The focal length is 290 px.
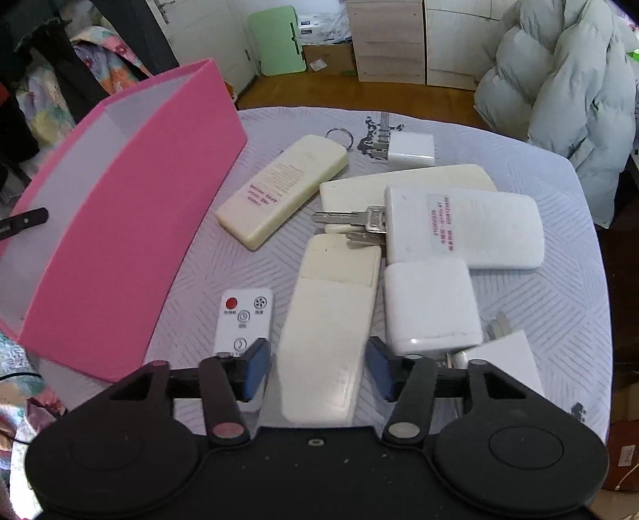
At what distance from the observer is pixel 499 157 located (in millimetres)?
233

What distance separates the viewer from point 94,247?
5.82 inches

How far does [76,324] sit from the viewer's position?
138 mm

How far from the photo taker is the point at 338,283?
0.184m

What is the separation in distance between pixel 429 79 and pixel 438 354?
2010mm

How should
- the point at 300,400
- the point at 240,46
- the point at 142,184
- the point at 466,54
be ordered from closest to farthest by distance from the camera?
the point at 300,400, the point at 142,184, the point at 466,54, the point at 240,46

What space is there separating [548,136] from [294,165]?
597 millimetres

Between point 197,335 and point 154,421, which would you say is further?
point 197,335

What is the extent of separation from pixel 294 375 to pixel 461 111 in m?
1.803

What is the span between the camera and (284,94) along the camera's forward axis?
1.793 metres

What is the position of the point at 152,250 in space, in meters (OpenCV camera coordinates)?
(-0.123, -0.021, 0.201)

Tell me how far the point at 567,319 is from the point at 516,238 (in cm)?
7.2

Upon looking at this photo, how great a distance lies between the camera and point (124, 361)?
7.06 inches

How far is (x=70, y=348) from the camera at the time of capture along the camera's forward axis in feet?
0.436

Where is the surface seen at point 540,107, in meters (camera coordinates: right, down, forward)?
(0.491, -0.369, 0.428)

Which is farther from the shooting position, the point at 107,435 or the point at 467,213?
the point at 467,213

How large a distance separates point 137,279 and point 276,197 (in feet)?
0.409

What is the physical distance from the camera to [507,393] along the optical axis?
0.070m

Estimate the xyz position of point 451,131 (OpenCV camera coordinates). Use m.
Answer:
(0.141, -0.150, 0.259)

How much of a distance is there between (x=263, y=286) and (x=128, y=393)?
5.76 inches

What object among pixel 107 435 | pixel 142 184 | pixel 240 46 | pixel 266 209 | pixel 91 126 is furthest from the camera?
pixel 240 46

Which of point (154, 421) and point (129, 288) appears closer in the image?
point (154, 421)

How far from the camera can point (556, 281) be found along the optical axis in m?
0.169
